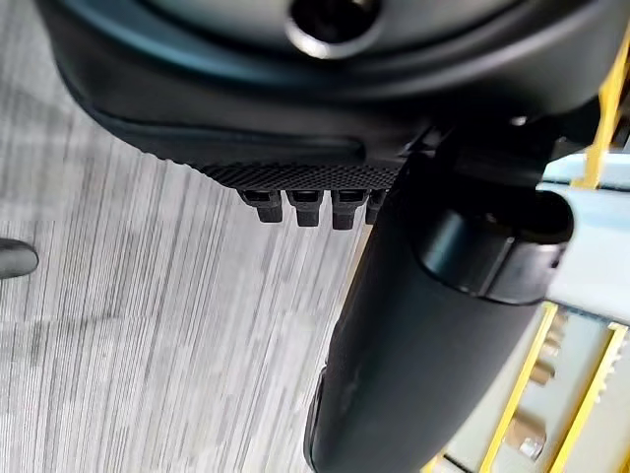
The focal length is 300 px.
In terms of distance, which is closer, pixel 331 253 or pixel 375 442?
pixel 375 442

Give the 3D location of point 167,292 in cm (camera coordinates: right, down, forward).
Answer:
(-37.5, 9.7, 68.5)

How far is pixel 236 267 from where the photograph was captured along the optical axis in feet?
2.629

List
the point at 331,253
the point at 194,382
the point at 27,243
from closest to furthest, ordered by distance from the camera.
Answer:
1. the point at 27,243
2. the point at 194,382
3. the point at 331,253

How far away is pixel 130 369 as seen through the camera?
677 millimetres

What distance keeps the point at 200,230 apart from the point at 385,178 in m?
0.684

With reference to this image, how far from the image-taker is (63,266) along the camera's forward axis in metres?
0.529

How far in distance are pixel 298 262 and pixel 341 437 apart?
2.948 feet

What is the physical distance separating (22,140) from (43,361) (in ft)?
1.294

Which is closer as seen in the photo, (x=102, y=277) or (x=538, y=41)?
(x=538, y=41)

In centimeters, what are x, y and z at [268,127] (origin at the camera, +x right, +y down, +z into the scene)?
(-1.2, -2.3, 5.7)

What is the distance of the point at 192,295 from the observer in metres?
0.730

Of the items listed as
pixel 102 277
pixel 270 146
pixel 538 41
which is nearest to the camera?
pixel 538 41

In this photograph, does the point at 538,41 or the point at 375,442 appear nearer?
the point at 538,41

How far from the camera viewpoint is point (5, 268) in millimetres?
466

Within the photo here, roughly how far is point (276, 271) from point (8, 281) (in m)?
0.562

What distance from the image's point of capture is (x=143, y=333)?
67.3 cm

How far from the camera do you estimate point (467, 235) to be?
53 mm

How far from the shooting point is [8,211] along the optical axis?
0.454 metres

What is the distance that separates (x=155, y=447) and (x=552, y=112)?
1.047 meters

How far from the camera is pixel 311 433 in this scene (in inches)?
3.61

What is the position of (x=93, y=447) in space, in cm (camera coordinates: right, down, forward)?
(-54.0, 44.6, 66.8)

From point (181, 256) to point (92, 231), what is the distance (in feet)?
0.573
